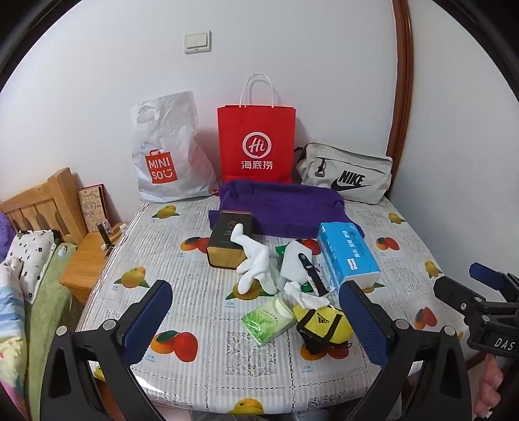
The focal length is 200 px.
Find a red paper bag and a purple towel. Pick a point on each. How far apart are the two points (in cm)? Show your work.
Red paper bag: pixel (255, 135), depth ≈ 54.0 cm
Purple towel: pixel (289, 211), depth ≈ 55.9 cm
Difference across the image ≈ 24.3 cm
Depth difference = 55.9 − 54.0 = 1.9 cm
Straight-line distance = √(difference across the image² + depth difference²) = √(24.3² + 1.9²) = 24.4 cm
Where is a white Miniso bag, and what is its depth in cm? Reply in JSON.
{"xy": [174, 170], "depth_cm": 49.9}
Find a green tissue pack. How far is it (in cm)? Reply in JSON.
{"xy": [272, 317], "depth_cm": 28.2}
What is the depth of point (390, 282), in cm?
36.0
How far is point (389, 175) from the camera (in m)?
0.60
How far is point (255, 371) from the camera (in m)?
0.24
